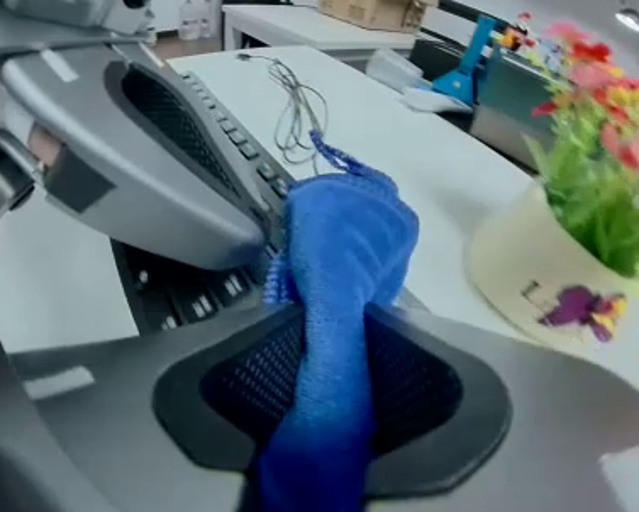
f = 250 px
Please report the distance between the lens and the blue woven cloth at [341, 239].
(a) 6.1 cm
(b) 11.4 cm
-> b
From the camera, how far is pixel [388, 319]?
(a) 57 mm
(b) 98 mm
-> b
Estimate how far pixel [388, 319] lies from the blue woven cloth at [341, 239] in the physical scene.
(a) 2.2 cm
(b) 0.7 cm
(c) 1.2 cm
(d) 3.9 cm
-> d
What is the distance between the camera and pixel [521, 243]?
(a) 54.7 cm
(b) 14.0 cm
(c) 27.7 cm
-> b
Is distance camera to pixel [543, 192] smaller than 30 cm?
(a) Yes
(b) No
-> a
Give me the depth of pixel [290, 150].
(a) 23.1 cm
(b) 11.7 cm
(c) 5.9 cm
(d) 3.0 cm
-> a
